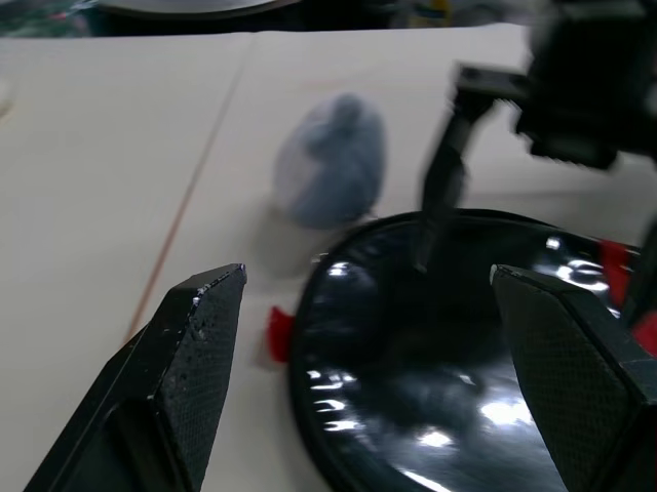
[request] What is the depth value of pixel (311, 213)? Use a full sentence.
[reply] Looking through the camera, pixel (311, 213) is about 0.250 metres away.
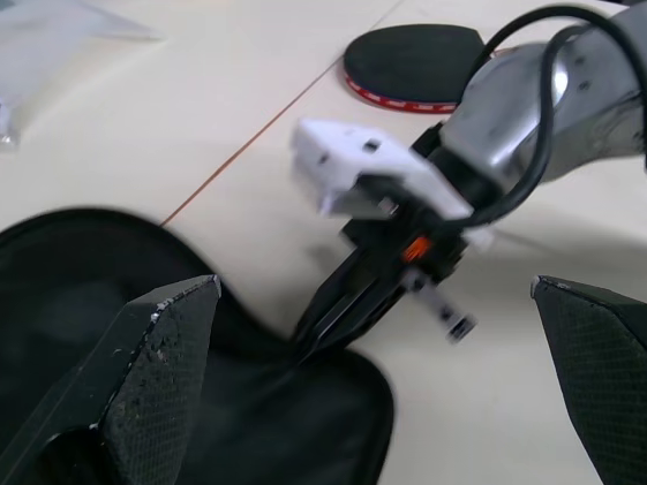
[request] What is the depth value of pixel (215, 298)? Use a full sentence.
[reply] Looking through the camera, pixel (215, 298) is about 0.099 metres away.
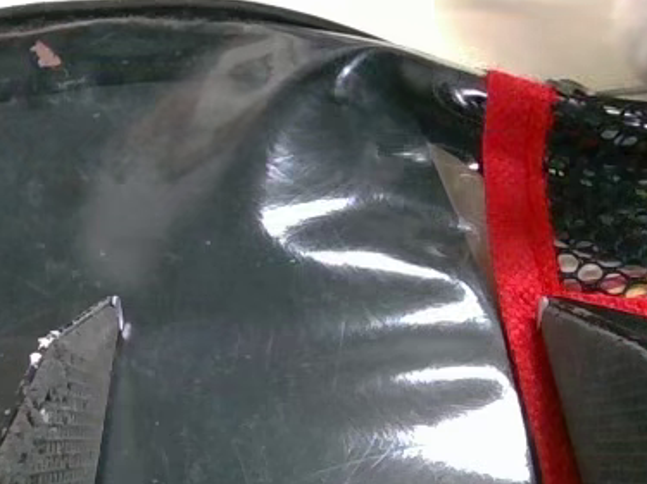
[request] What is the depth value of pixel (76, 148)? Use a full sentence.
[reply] Looking through the camera, pixel (76, 148) is about 0.126 metres away.
